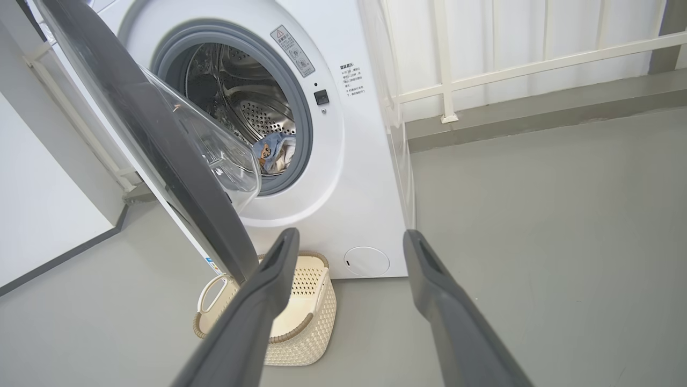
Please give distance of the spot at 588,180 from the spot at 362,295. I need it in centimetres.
~70.5 centimetres

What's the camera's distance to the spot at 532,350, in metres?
Approximately 0.418 metres.

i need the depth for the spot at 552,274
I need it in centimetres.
51.9 centimetres from the camera.

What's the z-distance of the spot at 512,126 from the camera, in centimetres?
Its depth is about 105.9 centimetres.

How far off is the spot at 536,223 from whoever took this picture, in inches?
About 25.3 inches.

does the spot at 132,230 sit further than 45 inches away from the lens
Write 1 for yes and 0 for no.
1

